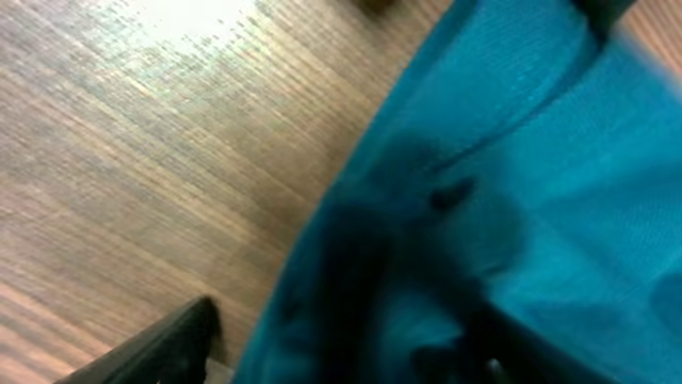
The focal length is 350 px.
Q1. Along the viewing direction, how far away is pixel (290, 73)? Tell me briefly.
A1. Roughly 9.0 centimeters from the viewpoint.

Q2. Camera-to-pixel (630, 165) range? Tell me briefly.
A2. Maybe 10.1 centimeters.

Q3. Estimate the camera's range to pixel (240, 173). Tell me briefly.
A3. 9.3 centimeters from the camera.

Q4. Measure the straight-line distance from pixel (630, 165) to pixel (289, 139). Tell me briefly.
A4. The distance is about 10.0 centimeters.

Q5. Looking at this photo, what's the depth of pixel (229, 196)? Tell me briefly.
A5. Close to 9.4 centimeters.

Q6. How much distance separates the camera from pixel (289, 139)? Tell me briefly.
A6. About 9.3 centimeters from the camera.

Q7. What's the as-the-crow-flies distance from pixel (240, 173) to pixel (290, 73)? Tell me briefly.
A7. ~3.0 centimeters

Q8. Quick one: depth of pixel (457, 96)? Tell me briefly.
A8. Pixel (457, 96) sits about 8.9 centimeters away.

